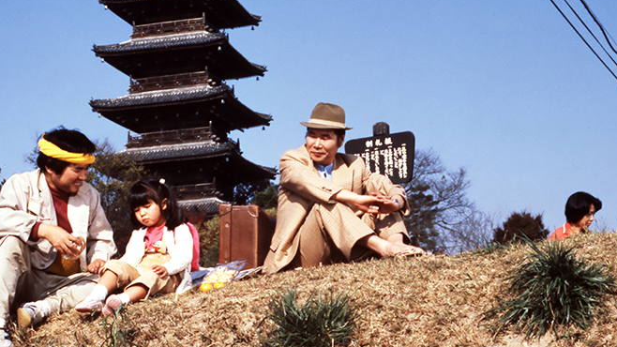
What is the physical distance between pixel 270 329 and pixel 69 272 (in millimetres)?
1652

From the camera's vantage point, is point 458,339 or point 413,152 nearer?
point 458,339

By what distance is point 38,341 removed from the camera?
156 inches

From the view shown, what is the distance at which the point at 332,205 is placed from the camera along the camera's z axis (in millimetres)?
4812

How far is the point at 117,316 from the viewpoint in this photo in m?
3.83

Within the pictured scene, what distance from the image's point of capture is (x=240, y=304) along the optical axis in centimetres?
393

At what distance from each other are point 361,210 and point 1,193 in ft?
7.78

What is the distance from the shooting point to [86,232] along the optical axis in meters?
4.49

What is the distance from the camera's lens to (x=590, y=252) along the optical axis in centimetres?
379

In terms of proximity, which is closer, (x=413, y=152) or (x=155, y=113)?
(x=413, y=152)

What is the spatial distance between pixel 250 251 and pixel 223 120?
22037mm

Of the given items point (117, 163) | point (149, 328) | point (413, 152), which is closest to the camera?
point (149, 328)

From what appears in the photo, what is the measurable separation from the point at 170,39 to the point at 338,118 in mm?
22803

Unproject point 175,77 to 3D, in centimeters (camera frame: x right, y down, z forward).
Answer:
(-526, -381, 2690)

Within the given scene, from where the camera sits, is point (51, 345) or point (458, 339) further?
point (51, 345)

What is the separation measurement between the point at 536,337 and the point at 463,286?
0.60m

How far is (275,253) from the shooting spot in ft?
16.3

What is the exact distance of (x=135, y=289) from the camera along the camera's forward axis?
4.28 meters

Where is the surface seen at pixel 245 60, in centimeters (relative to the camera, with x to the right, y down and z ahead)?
(-259, -463, 2782)

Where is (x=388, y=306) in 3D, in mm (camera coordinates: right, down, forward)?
(420, 696, 3613)

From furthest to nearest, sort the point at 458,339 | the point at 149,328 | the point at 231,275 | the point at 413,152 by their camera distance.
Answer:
the point at 413,152, the point at 231,275, the point at 149,328, the point at 458,339

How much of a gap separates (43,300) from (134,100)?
22911 mm

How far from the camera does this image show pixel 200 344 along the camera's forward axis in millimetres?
3639
